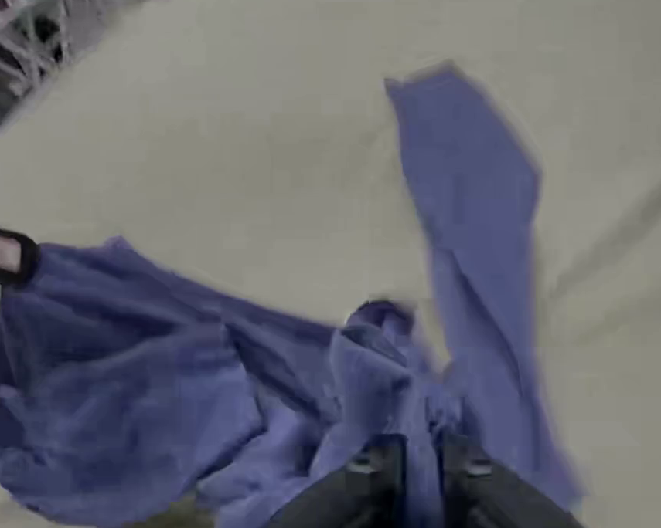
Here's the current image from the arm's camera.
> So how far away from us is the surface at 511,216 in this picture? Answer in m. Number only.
0.321
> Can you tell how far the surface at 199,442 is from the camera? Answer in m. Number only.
0.264
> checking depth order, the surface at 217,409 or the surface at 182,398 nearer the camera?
surface at 217,409
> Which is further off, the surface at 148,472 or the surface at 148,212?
surface at 148,212
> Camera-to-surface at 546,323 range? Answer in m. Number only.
0.264
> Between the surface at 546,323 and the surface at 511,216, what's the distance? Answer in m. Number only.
0.096
